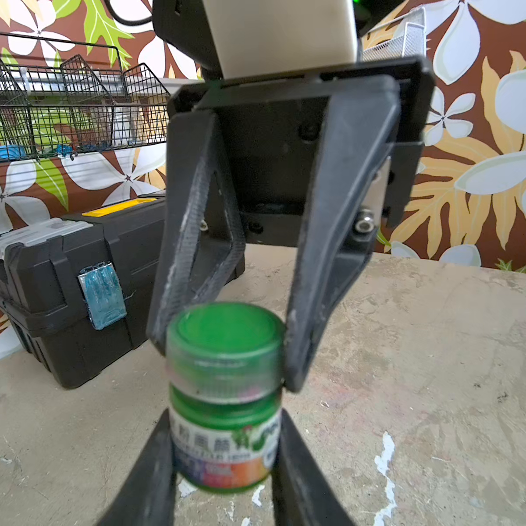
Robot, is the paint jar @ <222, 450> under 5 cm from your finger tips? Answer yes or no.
Yes

